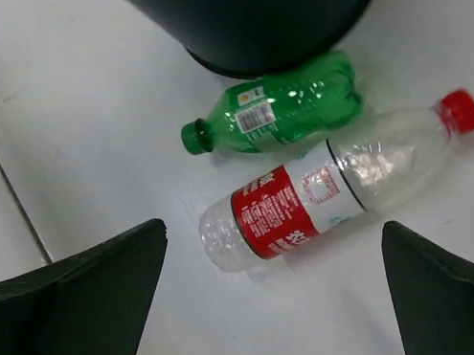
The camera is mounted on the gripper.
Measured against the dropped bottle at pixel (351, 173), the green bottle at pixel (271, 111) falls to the left in the image.
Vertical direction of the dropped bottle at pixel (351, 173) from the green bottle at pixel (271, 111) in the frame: down
